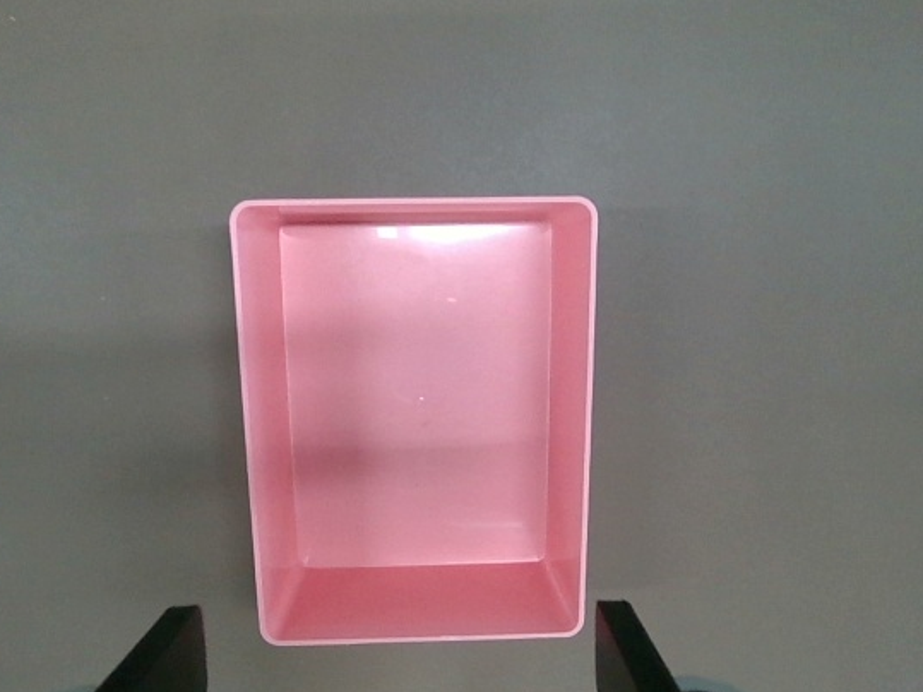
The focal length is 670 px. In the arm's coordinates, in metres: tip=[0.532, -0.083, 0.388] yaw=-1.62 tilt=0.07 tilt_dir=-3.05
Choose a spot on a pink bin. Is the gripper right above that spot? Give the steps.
Pink bin: pixel (415, 331)
Going straight down, the gripper lands at: (421, 356)
Gap right in the picture ≈ -0.005 m
Gap up in the picture ≈ 0.021 m
Picture right, in the arm's axes = (cos(yaw), sin(yaw)) = (cos(-1.62), sin(-1.62)) = (-0.049, -0.999)
Picture up, in the arm's axes = (-sin(yaw), cos(yaw)) = (0.999, -0.049)
Move = gap right × picture right + gap up × picture up = -0.005 × (-0.049, -0.999) + 0.021 × (0.999, -0.049) = (0.021, 0.004) m
Target = tip + move = (0.532, -0.083) + (0.021, 0.004) = (0.553, -0.079) m
Length of the move = √(0.021² + 0.004²) = 0.021 m
Lined up (within 0.02 m)? 0.021 ≥ 0.02, so no
